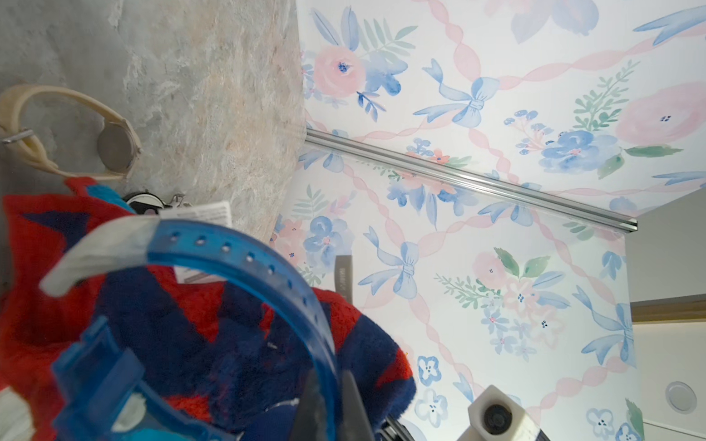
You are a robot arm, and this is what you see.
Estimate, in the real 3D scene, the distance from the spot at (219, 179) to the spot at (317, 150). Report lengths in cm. 51 centimetres
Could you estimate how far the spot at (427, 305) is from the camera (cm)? 79 centimetres
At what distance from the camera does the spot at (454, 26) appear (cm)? 53 centimetres
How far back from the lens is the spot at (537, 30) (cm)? 51 centimetres
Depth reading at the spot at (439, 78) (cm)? 63 centimetres
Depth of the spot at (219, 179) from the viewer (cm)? 39 centimetres
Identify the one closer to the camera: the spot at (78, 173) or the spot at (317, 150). The spot at (78, 173)
